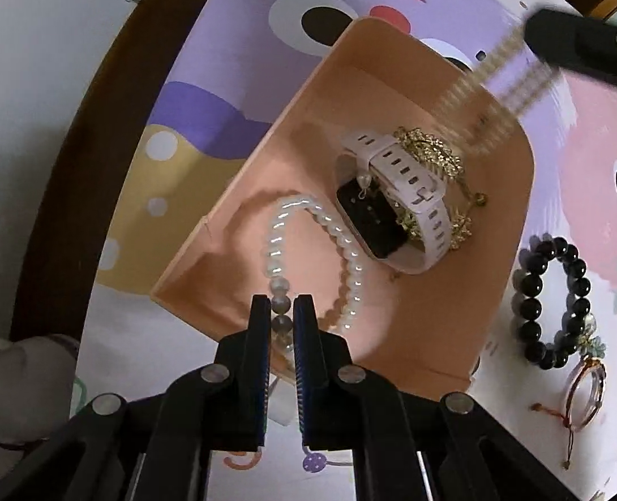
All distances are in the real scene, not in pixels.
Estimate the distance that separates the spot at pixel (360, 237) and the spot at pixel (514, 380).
14.9 cm
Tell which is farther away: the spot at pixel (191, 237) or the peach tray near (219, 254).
The peach tray near (219, 254)
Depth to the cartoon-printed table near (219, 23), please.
18.5 cm
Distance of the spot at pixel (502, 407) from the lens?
18.9 cm
